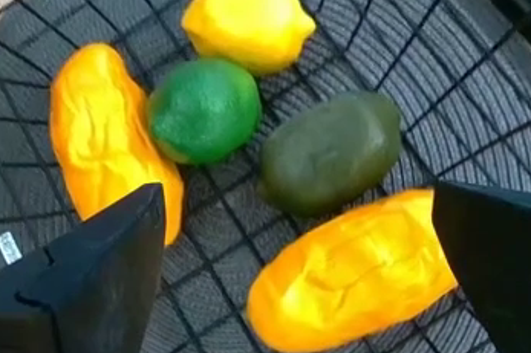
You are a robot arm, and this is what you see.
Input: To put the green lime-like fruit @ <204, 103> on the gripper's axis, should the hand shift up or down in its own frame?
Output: Down
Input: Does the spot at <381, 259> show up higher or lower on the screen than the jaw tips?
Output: Lower
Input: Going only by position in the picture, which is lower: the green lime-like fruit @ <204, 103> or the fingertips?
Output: The fingertips
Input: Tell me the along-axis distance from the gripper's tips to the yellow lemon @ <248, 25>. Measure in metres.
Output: 0.152 metres
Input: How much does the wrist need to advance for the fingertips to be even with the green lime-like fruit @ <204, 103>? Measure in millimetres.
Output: 132 millimetres
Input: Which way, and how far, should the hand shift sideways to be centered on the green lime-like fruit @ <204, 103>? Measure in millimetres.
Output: Left: 36 millimetres
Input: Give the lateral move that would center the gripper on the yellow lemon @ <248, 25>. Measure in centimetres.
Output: Left: 1.5 centimetres
